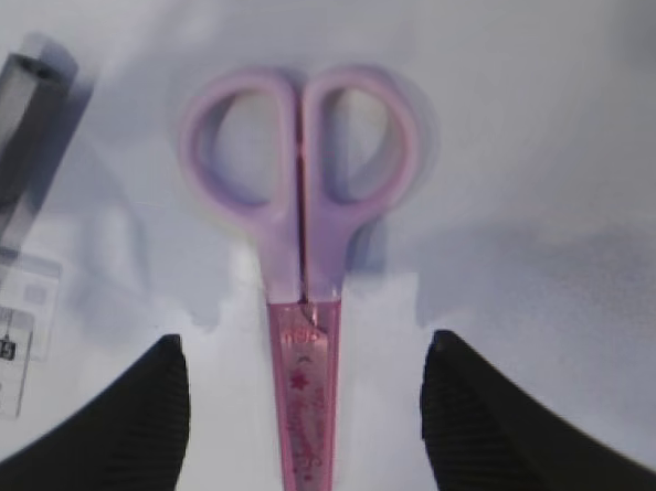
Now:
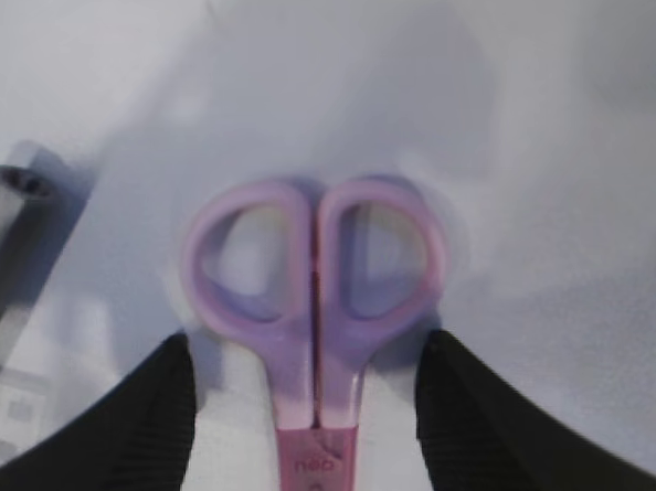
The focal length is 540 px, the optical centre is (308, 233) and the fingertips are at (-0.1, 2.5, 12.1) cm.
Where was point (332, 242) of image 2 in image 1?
[316, 127]
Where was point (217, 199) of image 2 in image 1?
[211, 84]
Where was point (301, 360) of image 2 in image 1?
[288, 241]
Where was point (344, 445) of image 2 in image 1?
[329, 319]
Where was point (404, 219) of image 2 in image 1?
[380, 106]
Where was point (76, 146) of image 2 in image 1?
[84, 44]
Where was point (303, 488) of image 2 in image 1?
[292, 358]
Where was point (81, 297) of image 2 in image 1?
[89, 184]
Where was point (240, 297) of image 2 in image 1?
[233, 182]
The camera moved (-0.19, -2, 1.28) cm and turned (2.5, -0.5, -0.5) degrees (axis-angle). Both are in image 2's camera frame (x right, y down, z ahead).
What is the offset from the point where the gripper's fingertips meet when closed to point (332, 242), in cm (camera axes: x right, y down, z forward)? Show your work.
Same point in image 1: (316, 127)
Lens distortion: small
Without the rotation = (316, 127) rotated by (-2.5, 0.5, 0.5) degrees = (321, 151)
Disparity in y = 151 - 242 = -91 px
Pixels from centre = 151 - 233 = -82 px
Depth = (focal length × move down - pixels from centre × move ahead) / disparity = (540 × (-2) - (-82) × 1.28) / (-91) = (-1080 - (-104.96)) / (-91) = -975.04 / (-91) = 10.7 cm
Right of the camera = (x - centre x) × depth / focal length = (332 - 308) × 10.7 / 540 = 0.5 cm
Down from the camera = (y - centre y) × depth / focal length = (242 - 233) × 10.7 / 540 = 0.2 cm
Offset = (right, down, depth) - fingertips = (0.5, 0.2, 10.7) - (-0.1, 2.5, 12.1) = (0.6, -2.3, -1.4) cm
Between the fingers? no
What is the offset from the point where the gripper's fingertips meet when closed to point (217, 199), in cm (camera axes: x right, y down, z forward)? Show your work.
Same point in image 1: (211, 84)
Lens distortion: small
Without the rotation = (211, 84) rotated by (-2.5, 0.5, 0.5) degrees = (218, 108)
Disparity in y = 108 - 199 = -91 px
Pixels from centre = 108 - 233 = -125 px
Depth = (focal length × move down - pixels from centre × move ahead) / disparity = (540 × (-2) - (-125) × 1.28) / (-91) = (-1080 - (-160)) / (-91) = -920 / (-91) = 10.1 cm
Right of the camera = (x - centre x) × depth / focal length = (217 - 308) × 10.1 / 540 = -1.7 cm
Down from the camera = (y - centre y) × depth / focal length = (199 - 233) × 10.1 / 540 = -0.6 cm
Offset = (right, down, depth) - fingertips = (-1.7, -0.6, 10.1) - (-0.1, 2.5, 12.1) = (-1.6, -3.1, -2.0) cm
Between the fingers? no
